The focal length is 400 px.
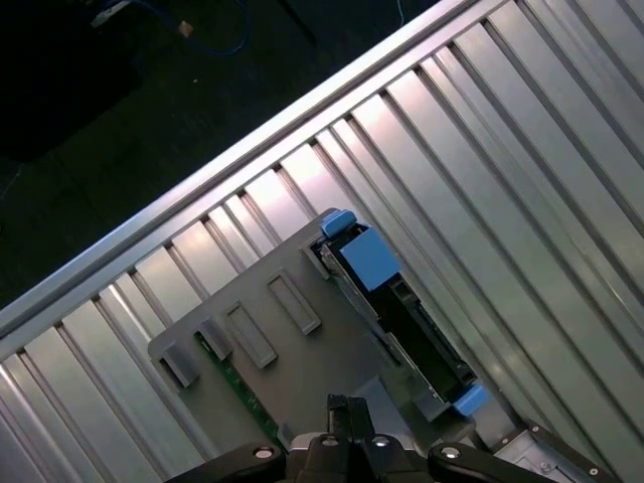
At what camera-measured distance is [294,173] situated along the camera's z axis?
0.36m

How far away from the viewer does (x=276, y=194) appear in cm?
35.7

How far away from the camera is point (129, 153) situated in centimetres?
116.8

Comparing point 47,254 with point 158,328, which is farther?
point 47,254

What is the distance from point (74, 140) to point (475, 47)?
1191mm

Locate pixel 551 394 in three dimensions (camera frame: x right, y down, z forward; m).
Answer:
(0.206, 0.133, 0.354)

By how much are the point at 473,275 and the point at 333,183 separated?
0.15 metres

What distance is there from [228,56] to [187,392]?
111.2 cm

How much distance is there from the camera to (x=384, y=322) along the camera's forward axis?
7.82 inches

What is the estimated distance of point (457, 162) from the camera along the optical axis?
1.187ft

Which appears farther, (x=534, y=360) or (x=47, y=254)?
(x=47, y=254)

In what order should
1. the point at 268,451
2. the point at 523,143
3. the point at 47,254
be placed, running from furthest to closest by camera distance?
the point at 47,254 > the point at 523,143 > the point at 268,451

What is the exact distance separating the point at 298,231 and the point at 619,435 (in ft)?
1.12

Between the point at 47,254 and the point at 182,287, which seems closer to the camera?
the point at 182,287

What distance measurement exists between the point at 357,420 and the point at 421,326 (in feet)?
0.26

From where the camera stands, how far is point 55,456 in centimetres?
34.0

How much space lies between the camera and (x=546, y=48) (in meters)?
0.37

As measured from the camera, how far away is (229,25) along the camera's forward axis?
1.20 m

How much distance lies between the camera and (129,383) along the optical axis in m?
0.34

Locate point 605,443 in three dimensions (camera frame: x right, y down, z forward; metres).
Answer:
(0.253, 0.176, 0.352)

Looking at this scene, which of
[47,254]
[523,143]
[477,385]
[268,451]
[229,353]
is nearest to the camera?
[268,451]

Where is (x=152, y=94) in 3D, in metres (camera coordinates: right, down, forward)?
(-0.507, -0.455, 1.178)

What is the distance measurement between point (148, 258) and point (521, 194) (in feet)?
1.12
